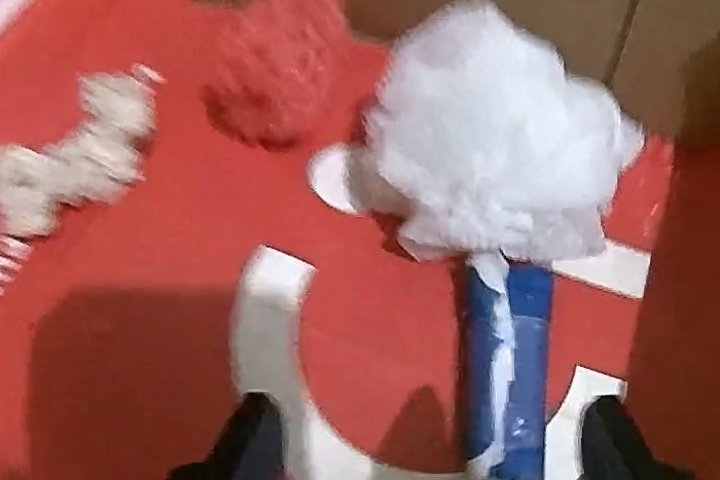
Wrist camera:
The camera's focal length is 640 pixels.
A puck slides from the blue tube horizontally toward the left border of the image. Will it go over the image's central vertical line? yes
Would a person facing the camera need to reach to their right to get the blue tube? no
